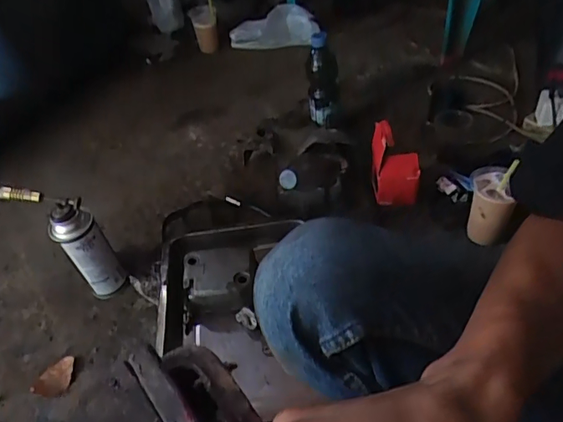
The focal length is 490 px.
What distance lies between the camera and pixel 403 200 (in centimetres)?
90.8

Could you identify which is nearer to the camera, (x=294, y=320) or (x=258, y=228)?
(x=294, y=320)

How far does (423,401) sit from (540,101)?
0.925 meters

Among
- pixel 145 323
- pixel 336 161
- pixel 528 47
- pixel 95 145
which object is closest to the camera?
pixel 145 323

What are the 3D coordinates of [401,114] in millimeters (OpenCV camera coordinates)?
(272, -220, 1119)

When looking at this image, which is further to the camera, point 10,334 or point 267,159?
point 267,159

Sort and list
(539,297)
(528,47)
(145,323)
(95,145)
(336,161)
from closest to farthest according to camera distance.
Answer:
(539,297), (145,323), (336,161), (95,145), (528,47)

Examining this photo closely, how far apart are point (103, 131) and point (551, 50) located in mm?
1046

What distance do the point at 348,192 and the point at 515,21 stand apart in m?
0.697

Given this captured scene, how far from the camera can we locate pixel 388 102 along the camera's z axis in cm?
113.5

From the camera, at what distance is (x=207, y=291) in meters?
0.741

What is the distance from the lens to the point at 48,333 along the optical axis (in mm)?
809

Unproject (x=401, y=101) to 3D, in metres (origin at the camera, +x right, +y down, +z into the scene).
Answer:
(0.278, -0.255, 1.151)

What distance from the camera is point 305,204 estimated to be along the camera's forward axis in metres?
0.900

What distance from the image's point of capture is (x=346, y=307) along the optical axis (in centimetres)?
31.9

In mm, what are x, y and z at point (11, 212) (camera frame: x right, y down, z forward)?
(-564, 3, 1013)

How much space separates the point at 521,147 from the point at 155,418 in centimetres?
90.7

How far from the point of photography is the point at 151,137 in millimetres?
1111

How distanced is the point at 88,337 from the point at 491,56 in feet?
3.662

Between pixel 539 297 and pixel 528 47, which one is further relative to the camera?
pixel 528 47

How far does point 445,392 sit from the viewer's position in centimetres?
23.0

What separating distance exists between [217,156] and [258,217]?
23.7cm

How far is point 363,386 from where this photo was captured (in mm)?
339
